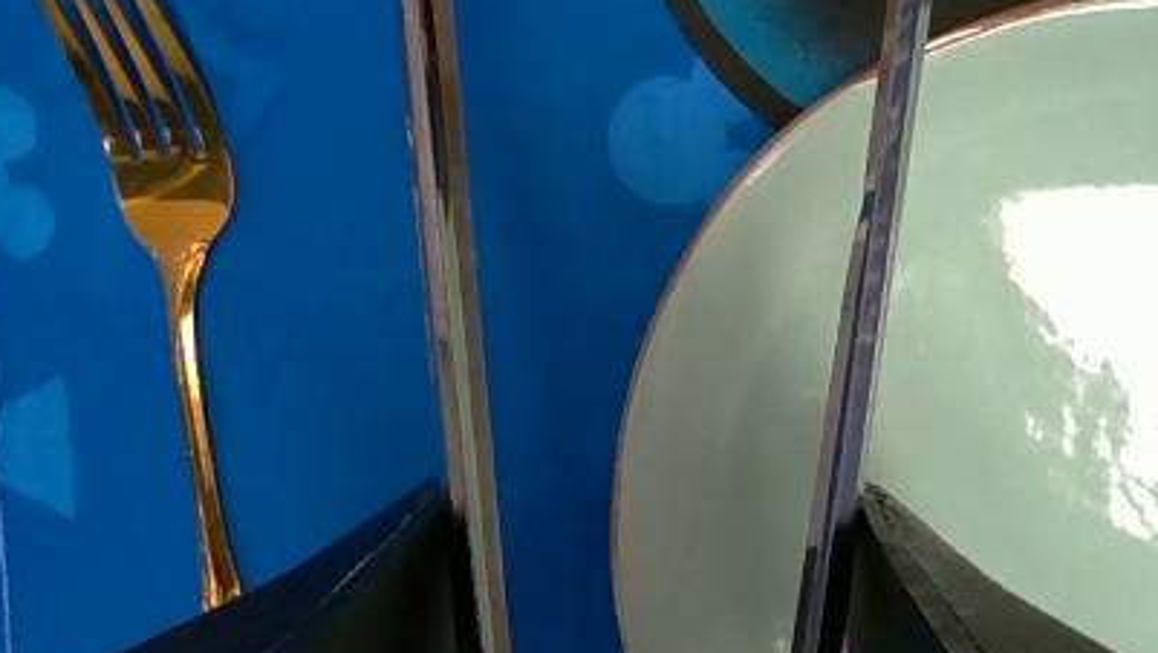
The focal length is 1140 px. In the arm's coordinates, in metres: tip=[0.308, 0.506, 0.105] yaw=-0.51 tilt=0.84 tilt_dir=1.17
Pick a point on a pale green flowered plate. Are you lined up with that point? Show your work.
Pale green flowered plate: at (1136, 391)
Going straight down, the gripper lands at: (714, 445)
Offset right in the picture ≈ 0.079 m
Offset up in the picture ≈ 0.011 m
Picture right, in the arm's axes = (cos(yaw), sin(yaw)) = (cos(-0.51), sin(-0.51)) = (0.873, -0.488)
Picture up, in the arm's axes = (-sin(yaw), cos(yaw)) = (0.488, 0.873)
Move = offset right * picture right + offset up * picture up = 0.079 * (0.873, -0.488) + 0.011 * (0.488, 0.873) = (0.074, -0.029) m
Target = tip + move = (0.308, 0.506) + (0.074, -0.029) = (0.382, 0.477) m
Length of the move = sqrt(0.074^2 + (-0.029)^2) = 0.079 m
Lined up (within 0.02 m)? 0.079 >= 0.02, so no
